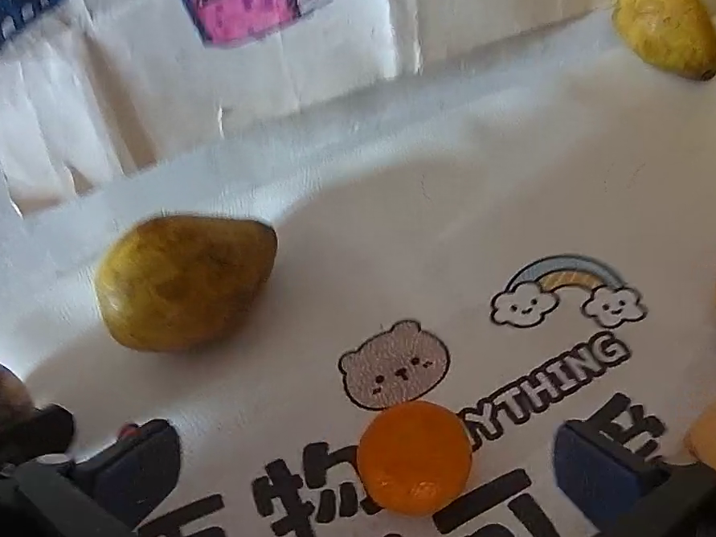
Planning a pinch grasp on the small orange: how wide is it?
33mm
